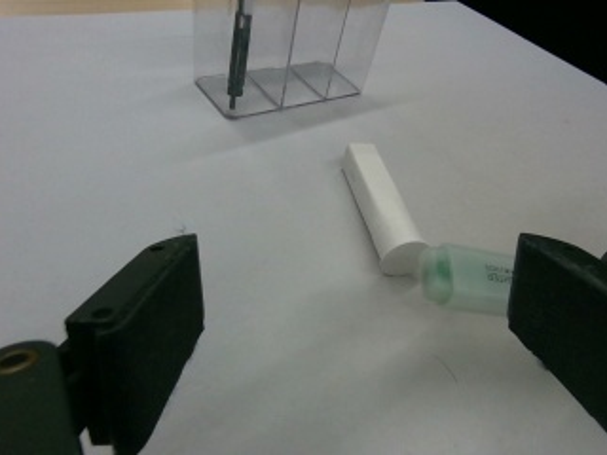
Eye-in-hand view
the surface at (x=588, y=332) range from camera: 7.3 centimetres
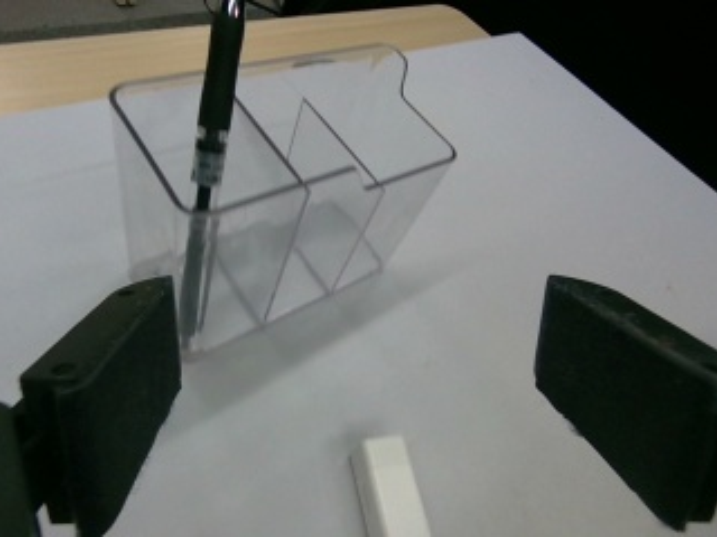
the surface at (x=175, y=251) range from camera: 14.8 centimetres
